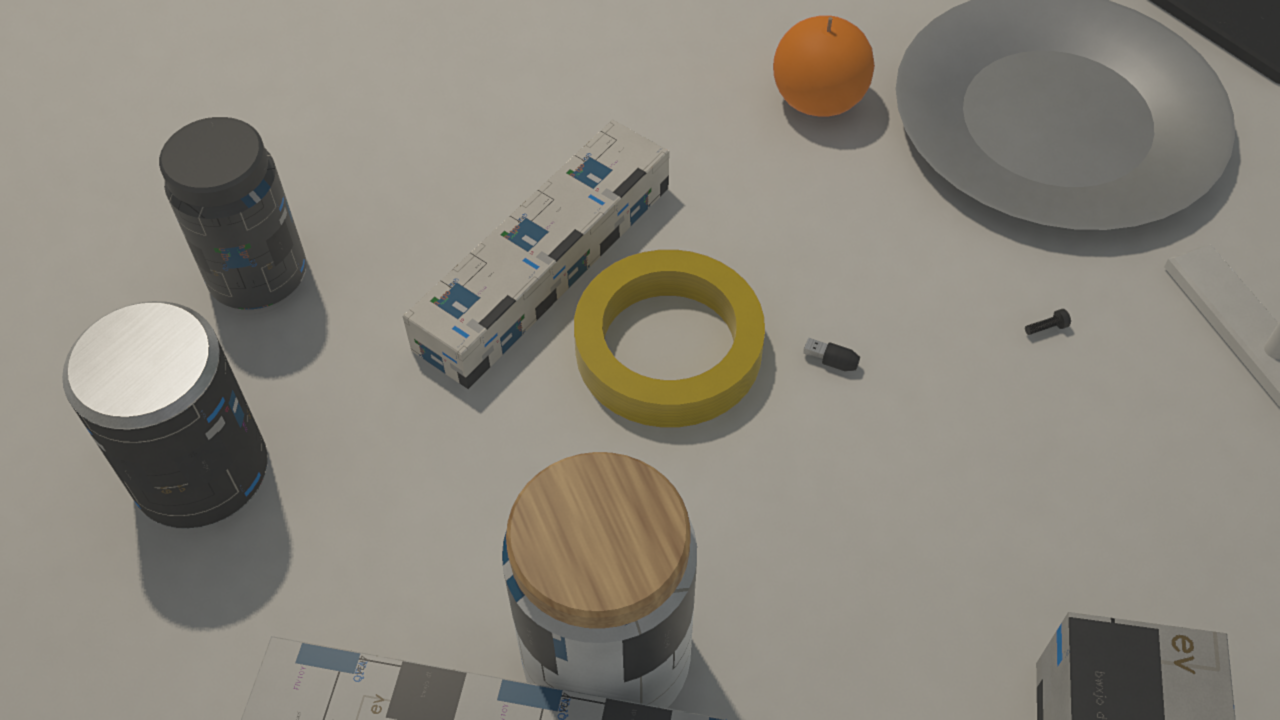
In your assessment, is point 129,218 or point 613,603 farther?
point 129,218

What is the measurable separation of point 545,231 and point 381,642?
9.94 inches

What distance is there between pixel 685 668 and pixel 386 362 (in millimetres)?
258

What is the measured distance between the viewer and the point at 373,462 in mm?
742

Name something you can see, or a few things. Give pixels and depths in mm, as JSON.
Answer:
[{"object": "plate", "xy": [1065, 111], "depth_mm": 883}, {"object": "can", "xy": [167, 413], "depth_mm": 634}]

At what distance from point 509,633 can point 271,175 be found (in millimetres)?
281

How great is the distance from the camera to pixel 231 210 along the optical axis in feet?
2.384

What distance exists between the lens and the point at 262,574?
2.312 feet

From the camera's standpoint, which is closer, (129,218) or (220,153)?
(220,153)

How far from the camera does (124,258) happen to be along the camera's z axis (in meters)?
0.823

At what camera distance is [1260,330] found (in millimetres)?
774

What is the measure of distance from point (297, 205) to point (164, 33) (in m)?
0.194

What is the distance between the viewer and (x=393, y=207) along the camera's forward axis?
84.5 cm

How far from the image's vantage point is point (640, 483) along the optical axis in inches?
22.71

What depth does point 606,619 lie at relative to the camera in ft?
1.793

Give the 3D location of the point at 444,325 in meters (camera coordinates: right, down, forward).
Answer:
(-0.108, -0.019, 0.750)

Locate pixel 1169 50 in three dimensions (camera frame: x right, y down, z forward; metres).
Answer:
(0.352, -0.206, 0.900)

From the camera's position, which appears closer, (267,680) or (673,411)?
(267,680)
